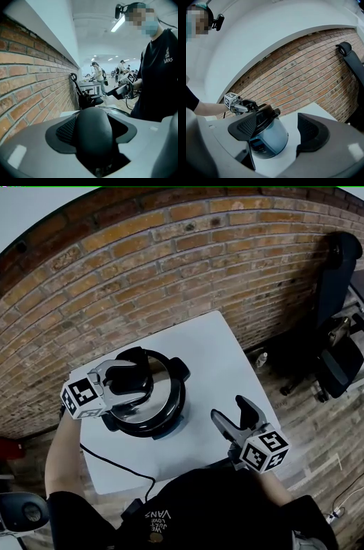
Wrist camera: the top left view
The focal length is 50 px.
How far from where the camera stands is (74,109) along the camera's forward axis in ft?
3.393

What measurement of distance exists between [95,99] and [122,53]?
337.6 centimetres

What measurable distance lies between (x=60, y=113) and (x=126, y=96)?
0.620 m

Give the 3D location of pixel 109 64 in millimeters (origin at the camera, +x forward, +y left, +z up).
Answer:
(4646, -2014, 2420)

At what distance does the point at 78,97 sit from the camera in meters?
1.620

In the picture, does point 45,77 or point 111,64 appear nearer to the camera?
point 45,77

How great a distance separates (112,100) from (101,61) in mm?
3935

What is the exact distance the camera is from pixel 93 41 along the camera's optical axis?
224.3cm

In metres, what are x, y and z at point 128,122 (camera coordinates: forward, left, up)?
(0.060, -0.059, -0.051)

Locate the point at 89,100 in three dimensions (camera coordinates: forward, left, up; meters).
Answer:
(1.181, -0.003, -0.259)

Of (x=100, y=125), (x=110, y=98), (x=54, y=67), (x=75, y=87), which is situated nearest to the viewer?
(x=100, y=125)

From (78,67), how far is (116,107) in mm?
2390

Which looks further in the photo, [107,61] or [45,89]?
[107,61]

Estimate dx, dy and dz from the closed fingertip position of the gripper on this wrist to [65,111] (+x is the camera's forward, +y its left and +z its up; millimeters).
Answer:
(518, 321, -239)

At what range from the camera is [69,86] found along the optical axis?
0.965 metres

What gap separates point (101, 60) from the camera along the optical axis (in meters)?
4.492

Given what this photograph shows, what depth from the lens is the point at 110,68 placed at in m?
4.827

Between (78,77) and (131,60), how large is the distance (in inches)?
185.06

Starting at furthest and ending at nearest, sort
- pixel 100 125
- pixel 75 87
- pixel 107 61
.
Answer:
pixel 107 61
pixel 75 87
pixel 100 125

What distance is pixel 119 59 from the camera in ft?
12.297

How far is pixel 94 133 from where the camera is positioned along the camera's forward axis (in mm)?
69

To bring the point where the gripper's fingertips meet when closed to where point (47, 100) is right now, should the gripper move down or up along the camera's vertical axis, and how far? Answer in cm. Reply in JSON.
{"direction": "down", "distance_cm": 3.7}

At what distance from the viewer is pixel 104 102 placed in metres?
2.099

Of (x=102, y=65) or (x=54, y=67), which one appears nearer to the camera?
(x=54, y=67)

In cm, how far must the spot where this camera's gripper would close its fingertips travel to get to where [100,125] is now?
3.3

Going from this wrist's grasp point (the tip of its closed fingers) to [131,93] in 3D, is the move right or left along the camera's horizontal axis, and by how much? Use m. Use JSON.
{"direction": "right", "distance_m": 0.241}

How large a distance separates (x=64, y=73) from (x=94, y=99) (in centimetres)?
77.2
